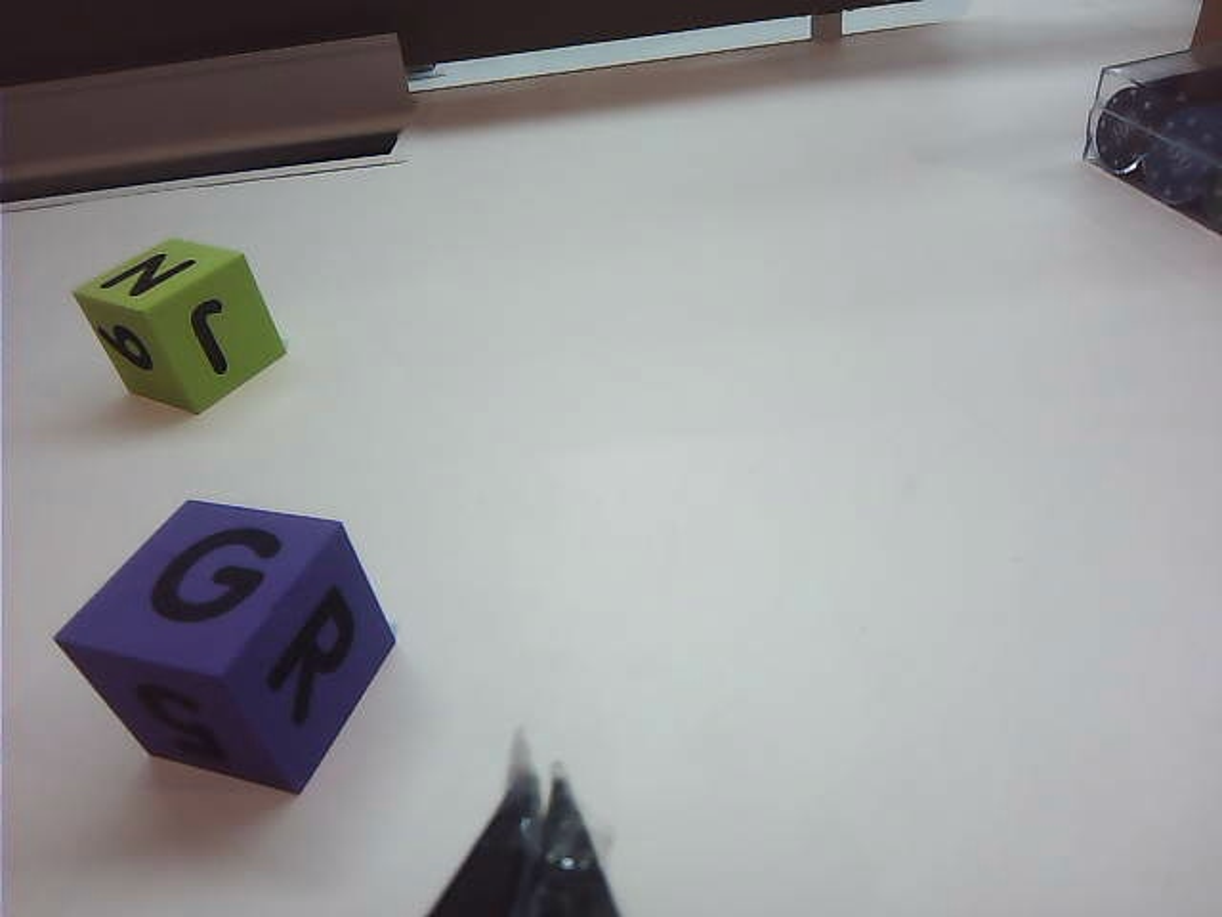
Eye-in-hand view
Prompt: What's the grasp width for the purple block at (235, 640)? Use meters. Reply in plain English.
Response: Somewhere near 0.079 m.

Prompt: Tell me the distance between the camera and the purple block at (235, 640). Use meters. Reply in plain English.
Response: About 0.203 m.

